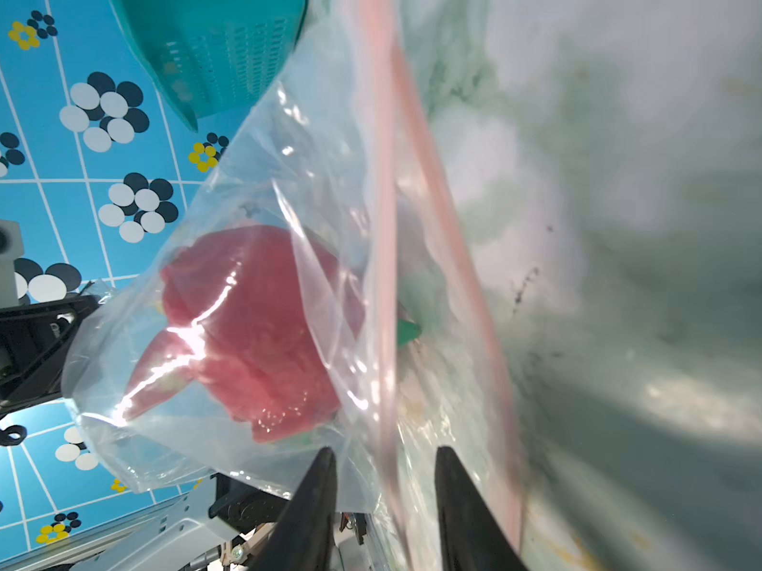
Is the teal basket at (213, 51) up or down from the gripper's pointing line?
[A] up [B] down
A
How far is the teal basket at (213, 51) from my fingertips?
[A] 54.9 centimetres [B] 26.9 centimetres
B
